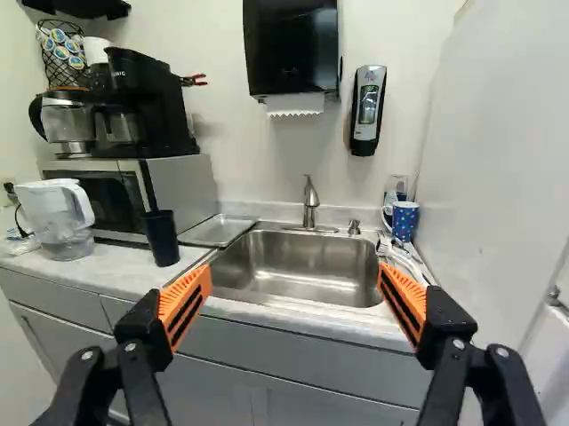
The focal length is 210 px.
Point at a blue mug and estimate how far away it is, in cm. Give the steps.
Position in the image: (404, 210)
Opposite edges: (400, 201), (400, 240)
Span in pixels = 240 - 201 = 39 px
Physical span ≈ 14.3 cm
Distance = focal length * physical span / span in pixels = 210 * 14.3 / 39 = 77.0 cm
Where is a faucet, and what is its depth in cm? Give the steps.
Position in the image: (311, 195)
Opposite edges: (310, 228), (312, 184)
Span in pixels = sqrt((312 - 310)^2 + (228 - 184)^2) = 44 px
Physical span ≈ 19.2 cm
Distance = focal length * physical span / span in pixels = 210 * 19.2 / 44 = 91.6 cm
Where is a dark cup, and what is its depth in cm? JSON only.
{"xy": [158, 221], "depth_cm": 61.6}
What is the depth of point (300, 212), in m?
1.01
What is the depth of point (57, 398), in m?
0.08
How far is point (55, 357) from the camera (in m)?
0.85
